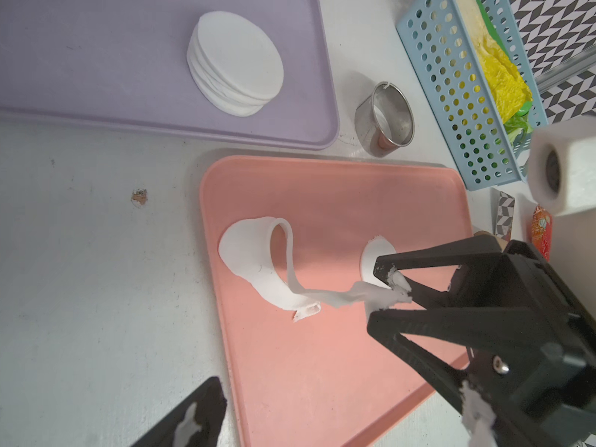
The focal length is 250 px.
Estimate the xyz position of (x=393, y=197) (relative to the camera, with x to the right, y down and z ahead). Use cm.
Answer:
(13.3, -3.3, 33.1)

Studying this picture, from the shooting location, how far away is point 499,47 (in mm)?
355

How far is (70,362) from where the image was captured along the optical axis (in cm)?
17.0

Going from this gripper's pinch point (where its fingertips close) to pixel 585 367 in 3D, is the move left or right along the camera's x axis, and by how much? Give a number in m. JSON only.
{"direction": "right", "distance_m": 0.105}

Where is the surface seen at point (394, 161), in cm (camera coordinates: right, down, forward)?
(13.9, -8.3, 34.7)

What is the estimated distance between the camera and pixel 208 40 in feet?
0.677

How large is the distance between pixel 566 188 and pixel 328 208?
202mm

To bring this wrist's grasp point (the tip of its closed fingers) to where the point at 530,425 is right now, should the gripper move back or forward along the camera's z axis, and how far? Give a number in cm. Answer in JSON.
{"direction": "back", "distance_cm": 3.3}

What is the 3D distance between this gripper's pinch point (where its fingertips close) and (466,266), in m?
0.122

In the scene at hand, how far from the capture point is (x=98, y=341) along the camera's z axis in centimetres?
17.8

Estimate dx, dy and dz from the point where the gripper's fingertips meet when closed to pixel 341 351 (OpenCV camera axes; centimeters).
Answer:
(3.6, 7.3, 16.4)

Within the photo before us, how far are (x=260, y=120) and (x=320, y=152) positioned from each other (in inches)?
2.84

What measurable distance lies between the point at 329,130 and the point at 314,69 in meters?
0.069

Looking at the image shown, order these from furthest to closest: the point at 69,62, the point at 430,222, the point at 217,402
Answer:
1. the point at 430,222
2. the point at 69,62
3. the point at 217,402

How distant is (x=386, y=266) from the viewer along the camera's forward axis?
0.176 m

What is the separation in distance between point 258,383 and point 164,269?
0.117 m

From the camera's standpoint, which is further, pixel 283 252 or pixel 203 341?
pixel 283 252

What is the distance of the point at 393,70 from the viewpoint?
375 mm

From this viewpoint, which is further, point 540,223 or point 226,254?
point 540,223

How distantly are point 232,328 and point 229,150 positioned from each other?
14.7 cm

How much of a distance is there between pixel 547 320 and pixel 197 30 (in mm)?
275

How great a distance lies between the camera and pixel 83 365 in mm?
173

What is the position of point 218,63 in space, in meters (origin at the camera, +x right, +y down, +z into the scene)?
(-0.059, -0.116, 0.207)

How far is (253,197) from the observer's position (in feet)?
0.787

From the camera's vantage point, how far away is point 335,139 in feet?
0.950

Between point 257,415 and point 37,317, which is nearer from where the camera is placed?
point 37,317

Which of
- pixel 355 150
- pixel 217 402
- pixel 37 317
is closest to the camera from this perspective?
pixel 217 402
